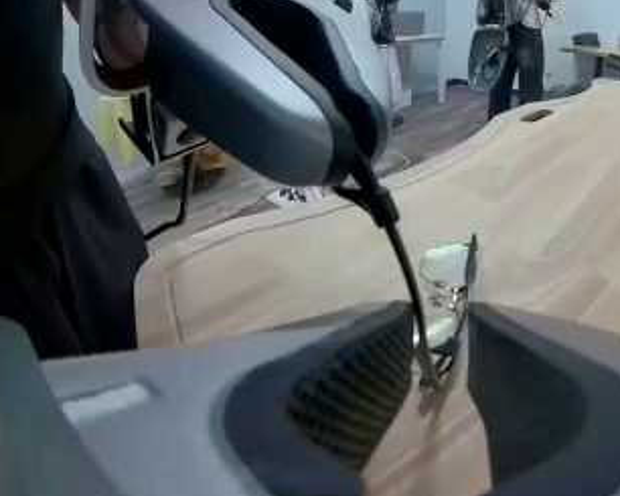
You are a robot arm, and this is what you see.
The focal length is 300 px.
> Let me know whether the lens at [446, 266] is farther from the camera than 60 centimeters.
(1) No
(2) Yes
(1) No
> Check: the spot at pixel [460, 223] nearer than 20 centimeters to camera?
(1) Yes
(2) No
(2) No
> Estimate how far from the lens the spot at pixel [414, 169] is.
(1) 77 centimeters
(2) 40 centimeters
(2) 40 centimeters
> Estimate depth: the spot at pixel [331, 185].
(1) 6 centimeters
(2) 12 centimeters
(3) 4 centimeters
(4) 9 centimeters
(4) 9 centimeters
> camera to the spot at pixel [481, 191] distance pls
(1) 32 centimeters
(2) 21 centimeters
(1) 32 centimeters
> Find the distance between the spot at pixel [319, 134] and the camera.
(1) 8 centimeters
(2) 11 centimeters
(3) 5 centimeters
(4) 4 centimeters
(1) 8 centimeters
